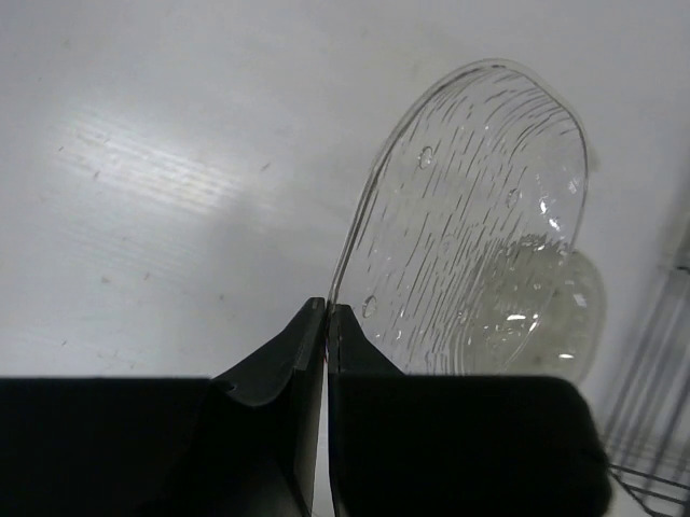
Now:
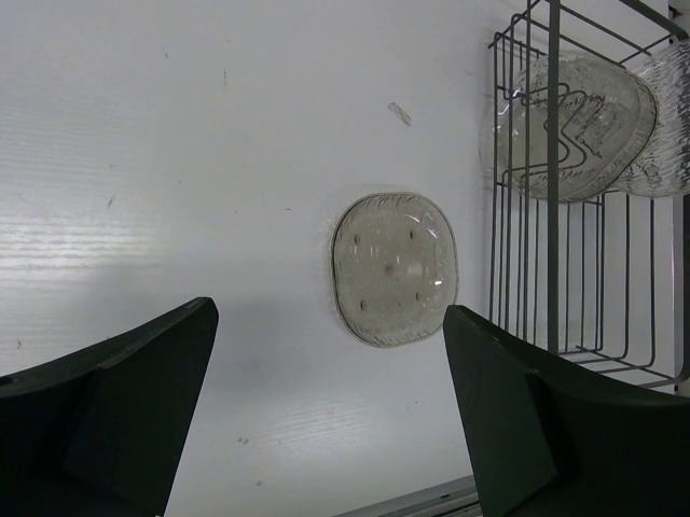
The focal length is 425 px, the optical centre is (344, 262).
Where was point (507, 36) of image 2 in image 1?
out of view
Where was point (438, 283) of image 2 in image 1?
[564, 357]
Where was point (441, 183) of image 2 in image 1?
[609, 247]
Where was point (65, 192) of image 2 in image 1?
[231, 142]
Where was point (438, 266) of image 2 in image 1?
[571, 337]
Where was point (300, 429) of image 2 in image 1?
hidden
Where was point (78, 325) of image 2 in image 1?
[200, 272]
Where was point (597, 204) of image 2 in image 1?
out of view
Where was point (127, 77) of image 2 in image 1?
[324, 44]
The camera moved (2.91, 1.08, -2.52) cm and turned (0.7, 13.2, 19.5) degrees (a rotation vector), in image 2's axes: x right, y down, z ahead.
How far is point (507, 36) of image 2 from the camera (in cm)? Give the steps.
Same point in image 1: out of view, so can't triangulate
Estimated depth ≈ 49.7 cm
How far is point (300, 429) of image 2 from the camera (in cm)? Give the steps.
Same point in image 1: hidden, so can't triangulate
Estimated depth ≈ 36.8 cm
